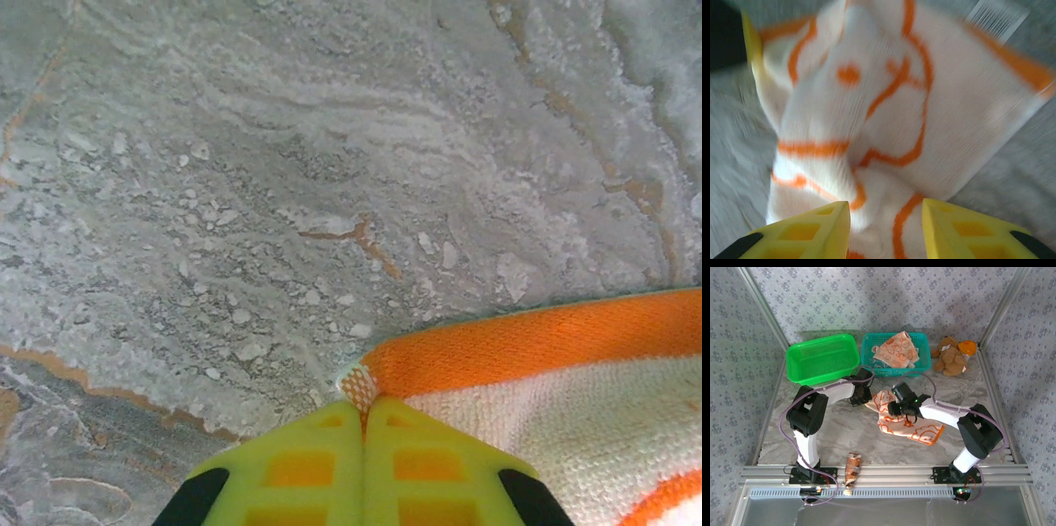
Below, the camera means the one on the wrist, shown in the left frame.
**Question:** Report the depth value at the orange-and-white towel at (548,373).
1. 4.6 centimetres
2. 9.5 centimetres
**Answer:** 2.

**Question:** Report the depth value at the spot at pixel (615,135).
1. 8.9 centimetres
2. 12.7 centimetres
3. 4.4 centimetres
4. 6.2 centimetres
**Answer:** 1.

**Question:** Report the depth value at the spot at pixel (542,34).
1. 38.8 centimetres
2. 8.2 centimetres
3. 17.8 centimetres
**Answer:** 2.

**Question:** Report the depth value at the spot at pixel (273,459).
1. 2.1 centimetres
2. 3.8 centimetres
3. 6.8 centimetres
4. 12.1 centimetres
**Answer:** 3.

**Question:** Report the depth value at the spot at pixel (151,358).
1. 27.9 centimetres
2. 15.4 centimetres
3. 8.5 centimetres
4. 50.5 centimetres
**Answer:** 3.

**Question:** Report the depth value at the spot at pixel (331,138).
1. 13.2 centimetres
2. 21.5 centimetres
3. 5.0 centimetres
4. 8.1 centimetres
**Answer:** 4.

